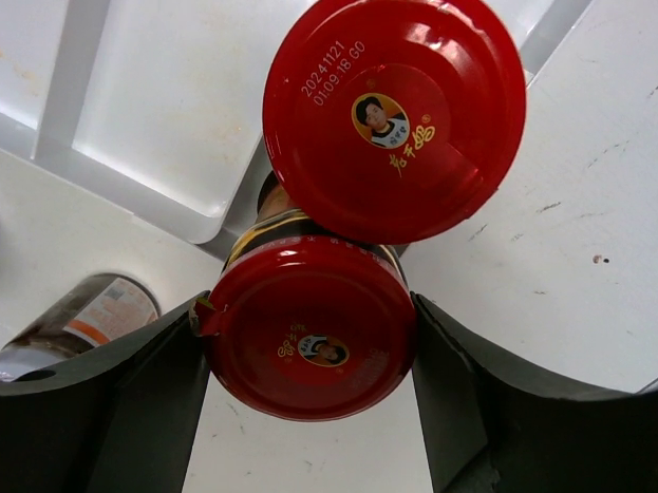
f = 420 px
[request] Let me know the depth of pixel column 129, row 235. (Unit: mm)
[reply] Pixel column 129, row 235 sits 270 mm from the camera.
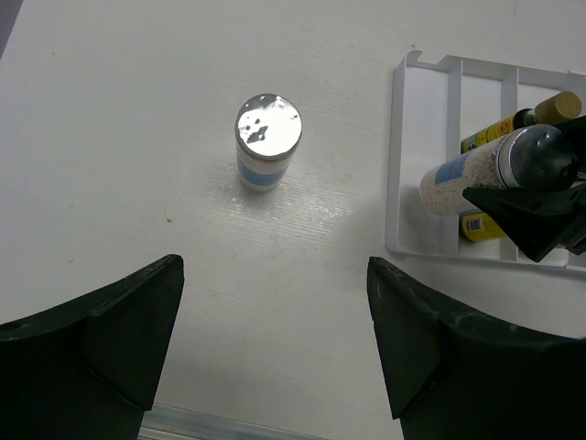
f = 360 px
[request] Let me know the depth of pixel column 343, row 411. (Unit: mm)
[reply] Pixel column 343, row 411 sits 432 mm from the camera.
